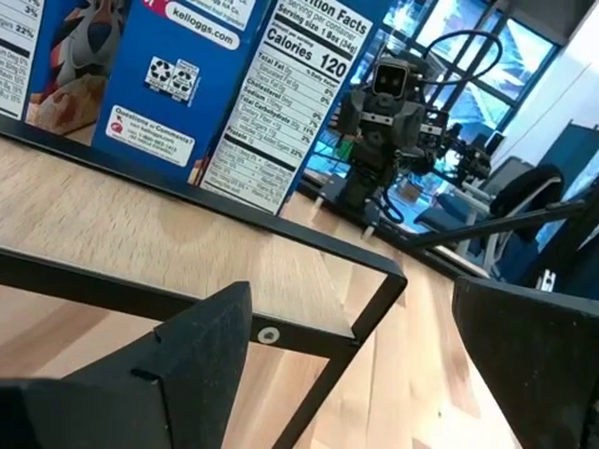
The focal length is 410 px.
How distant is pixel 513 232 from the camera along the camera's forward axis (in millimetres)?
867

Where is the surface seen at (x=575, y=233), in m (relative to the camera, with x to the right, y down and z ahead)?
(0.517, 0.017, 0.731)

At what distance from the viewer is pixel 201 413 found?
7.5 cm

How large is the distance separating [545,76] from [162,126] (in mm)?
3922

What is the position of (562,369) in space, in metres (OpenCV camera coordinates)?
(0.042, 0.023, 0.062)

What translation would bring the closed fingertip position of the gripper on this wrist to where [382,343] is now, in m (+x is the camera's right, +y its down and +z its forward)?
(0.095, 0.137, 0.418)

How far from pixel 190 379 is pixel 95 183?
12.2cm

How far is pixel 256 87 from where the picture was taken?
0.168m

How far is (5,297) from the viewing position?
30.8 centimetres

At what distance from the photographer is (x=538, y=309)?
0.235ft

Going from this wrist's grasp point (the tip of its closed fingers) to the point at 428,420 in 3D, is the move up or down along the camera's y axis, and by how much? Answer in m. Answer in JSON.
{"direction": "down", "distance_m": 0.198}

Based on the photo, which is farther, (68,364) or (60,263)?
(68,364)

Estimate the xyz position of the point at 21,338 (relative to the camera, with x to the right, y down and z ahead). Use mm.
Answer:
(-195, 80, 288)

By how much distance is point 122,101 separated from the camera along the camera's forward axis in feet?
0.546

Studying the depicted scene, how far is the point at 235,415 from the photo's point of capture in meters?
0.325

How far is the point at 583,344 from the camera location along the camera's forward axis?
0.195 feet

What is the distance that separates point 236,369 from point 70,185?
0.357 feet

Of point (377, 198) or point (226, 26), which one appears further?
point (377, 198)

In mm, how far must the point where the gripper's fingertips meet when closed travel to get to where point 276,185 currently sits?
92

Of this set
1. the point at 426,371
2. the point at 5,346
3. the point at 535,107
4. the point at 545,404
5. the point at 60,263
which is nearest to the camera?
the point at 545,404

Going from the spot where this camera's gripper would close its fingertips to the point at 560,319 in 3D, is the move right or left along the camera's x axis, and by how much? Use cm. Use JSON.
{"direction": "right", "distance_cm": 3.0}

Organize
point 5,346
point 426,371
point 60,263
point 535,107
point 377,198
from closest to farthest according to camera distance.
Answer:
point 60,263, point 5,346, point 426,371, point 377,198, point 535,107

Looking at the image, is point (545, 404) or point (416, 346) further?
point (416, 346)

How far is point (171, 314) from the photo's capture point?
14.1 centimetres

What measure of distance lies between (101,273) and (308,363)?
325mm

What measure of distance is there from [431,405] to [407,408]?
0.146ft
